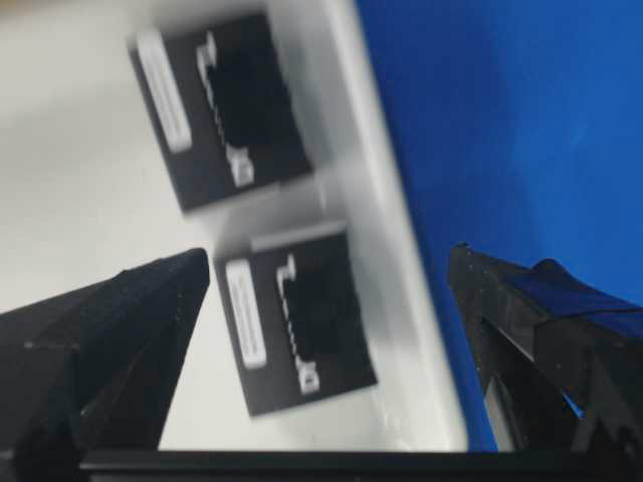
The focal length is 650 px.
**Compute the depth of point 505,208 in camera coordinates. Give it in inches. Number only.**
11.5

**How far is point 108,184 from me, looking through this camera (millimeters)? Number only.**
273

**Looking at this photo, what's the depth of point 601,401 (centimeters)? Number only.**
9.0

